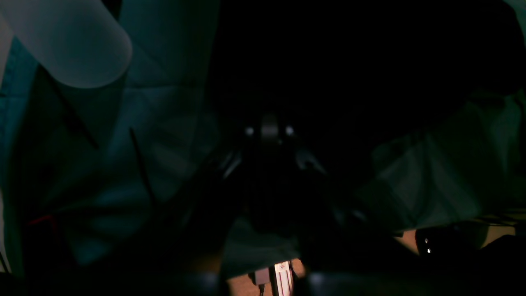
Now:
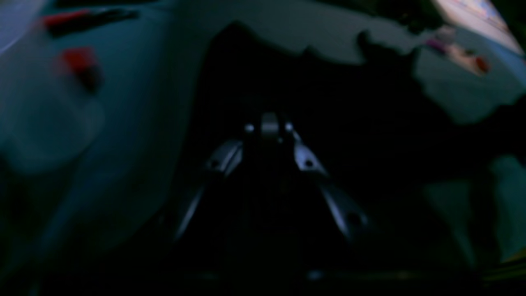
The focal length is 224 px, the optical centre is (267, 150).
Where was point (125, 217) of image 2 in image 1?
[175, 140]
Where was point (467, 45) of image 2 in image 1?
out of view
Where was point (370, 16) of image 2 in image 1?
out of view
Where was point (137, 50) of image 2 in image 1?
out of view
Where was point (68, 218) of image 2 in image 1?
[125, 139]
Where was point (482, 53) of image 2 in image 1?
out of view
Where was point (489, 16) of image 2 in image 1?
out of view
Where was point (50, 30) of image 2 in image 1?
out of view
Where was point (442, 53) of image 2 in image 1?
out of view
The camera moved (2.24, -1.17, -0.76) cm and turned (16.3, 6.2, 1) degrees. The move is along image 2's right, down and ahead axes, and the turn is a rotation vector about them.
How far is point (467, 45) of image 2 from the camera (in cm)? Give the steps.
In image 1: out of view, so can't triangulate
Depth by eye ≈ 65.1 cm
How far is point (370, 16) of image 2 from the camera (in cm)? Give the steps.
In image 1: out of view, so can't triangulate
Depth by eye ≈ 56.1 cm
